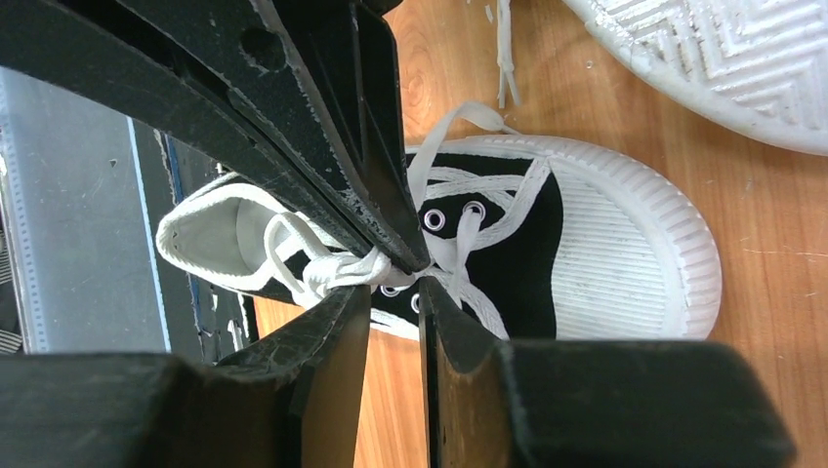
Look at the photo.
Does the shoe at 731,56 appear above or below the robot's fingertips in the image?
above
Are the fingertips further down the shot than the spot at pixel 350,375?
no
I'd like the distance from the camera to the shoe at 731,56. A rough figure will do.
0.11 meters
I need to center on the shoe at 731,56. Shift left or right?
right
